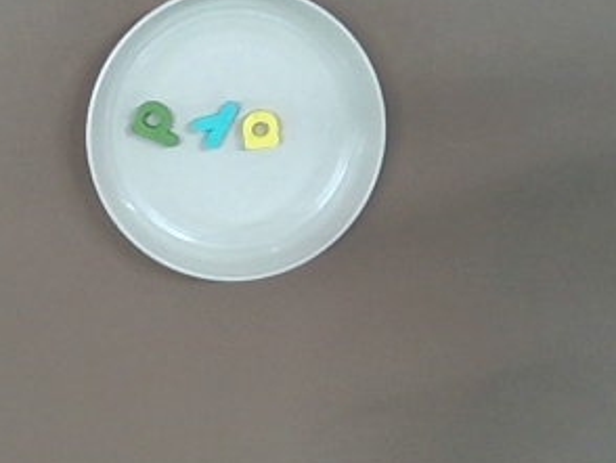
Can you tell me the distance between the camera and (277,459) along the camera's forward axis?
2.099 ft

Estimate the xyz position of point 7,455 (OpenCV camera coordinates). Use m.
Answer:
(-0.230, 0.173, 0.596)

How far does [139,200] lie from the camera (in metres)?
0.547

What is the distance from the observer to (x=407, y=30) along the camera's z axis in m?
0.557

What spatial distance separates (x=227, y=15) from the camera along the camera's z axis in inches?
20.57

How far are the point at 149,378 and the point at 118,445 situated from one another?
0.062 metres

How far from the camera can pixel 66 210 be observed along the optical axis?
1.800ft

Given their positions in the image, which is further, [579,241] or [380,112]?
[579,241]

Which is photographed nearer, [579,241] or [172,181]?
[172,181]

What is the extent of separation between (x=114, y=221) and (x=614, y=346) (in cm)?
39.7

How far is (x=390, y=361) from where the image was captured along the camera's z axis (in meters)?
0.630

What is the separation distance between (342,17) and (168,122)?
0.442ft

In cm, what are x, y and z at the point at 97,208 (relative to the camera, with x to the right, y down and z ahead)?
(-14.7, -1.6, 55.3)

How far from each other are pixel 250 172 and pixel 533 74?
8.10 inches

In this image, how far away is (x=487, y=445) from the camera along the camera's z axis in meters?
0.669

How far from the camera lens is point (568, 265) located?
2.077 ft

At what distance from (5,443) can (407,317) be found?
0.319 metres

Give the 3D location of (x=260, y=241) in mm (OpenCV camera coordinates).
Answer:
(-34, 7, 572)

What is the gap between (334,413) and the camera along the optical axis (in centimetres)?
63.6

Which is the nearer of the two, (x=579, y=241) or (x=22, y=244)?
(x=22, y=244)

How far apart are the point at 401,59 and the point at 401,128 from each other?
0.156 ft
